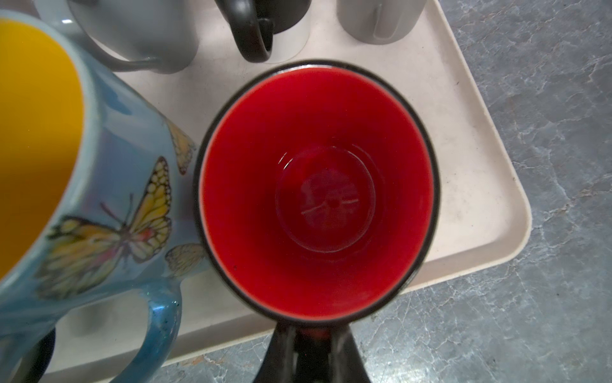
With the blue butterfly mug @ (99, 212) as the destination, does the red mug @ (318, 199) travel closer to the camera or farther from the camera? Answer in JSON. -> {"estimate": "closer"}
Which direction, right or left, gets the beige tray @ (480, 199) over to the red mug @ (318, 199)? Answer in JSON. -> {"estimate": "left"}
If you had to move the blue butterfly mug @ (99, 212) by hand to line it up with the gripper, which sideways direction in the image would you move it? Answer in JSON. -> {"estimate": "right"}
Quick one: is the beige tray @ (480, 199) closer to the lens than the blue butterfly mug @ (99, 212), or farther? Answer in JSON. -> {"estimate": "farther"}
